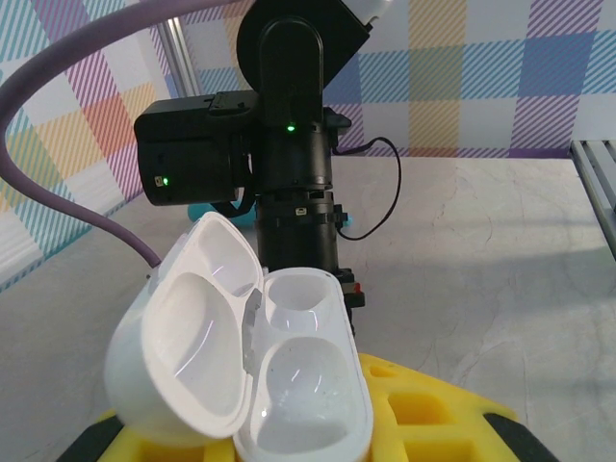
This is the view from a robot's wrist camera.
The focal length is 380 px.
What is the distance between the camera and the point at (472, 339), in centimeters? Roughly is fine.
33 cm.

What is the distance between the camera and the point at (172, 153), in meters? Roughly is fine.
Estimated at 0.24 m.

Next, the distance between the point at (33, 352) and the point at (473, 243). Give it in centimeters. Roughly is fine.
Somewhere around 50 cm.

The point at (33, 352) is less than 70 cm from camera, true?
yes

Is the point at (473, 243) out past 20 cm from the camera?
yes

